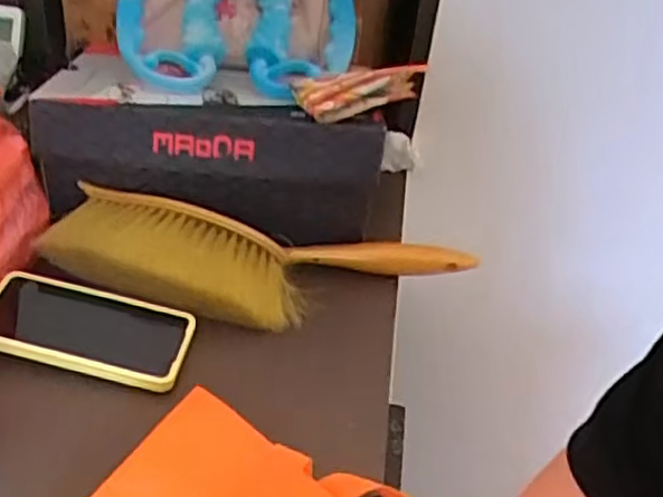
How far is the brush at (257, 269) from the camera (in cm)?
66.8
